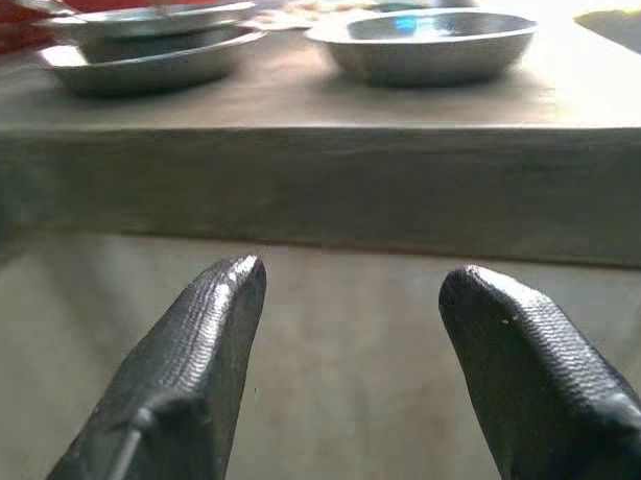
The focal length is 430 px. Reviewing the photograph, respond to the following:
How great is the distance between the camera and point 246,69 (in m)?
0.36

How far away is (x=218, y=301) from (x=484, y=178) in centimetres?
17.8

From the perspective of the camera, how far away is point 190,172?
9.85 inches

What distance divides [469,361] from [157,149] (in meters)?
0.22

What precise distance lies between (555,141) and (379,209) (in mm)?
92

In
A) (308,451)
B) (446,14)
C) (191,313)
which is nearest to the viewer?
(191,313)

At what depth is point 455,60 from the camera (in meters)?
0.26

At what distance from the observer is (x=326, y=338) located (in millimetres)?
349

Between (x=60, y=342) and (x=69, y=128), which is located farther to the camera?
(x=60, y=342)

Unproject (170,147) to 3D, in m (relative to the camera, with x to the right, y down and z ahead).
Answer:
(-0.086, -0.053, 0.244)

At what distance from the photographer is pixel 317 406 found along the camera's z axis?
41.1 cm

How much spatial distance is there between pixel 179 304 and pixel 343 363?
0.31 metres

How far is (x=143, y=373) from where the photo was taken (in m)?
0.06

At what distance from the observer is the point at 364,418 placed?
407mm

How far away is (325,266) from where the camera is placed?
29.8 cm

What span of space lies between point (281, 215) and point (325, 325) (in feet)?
0.39

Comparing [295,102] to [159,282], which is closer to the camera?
[295,102]

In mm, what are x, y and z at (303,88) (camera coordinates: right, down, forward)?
(-12, -105, 293)

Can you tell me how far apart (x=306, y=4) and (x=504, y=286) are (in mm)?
765

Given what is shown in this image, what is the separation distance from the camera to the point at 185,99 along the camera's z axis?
29.0 cm

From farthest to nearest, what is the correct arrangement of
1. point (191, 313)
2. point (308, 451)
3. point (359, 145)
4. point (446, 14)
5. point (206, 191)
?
point (308, 451), point (446, 14), point (206, 191), point (359, 145), point (191, 313)

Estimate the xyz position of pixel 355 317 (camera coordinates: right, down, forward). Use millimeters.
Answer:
(26, 60, 326)
